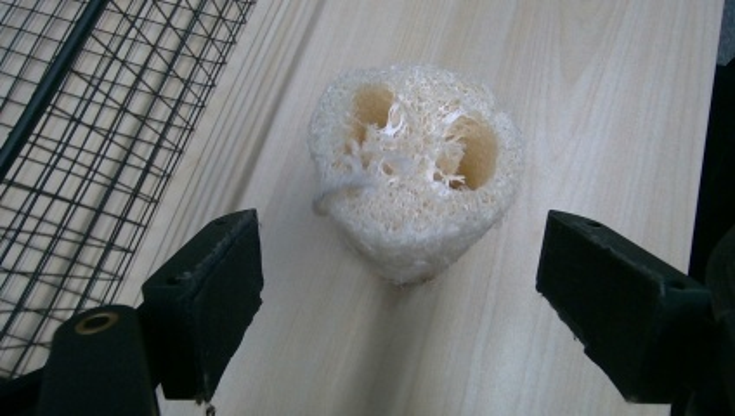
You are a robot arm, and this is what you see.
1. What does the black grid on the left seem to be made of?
It seems to be made of thin metal wire.
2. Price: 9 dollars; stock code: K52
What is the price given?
9 dollars
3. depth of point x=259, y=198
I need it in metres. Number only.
0.183
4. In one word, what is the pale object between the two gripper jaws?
Loofah
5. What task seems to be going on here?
A gripper seems to be reaching to pick up an object from a wooden surface.
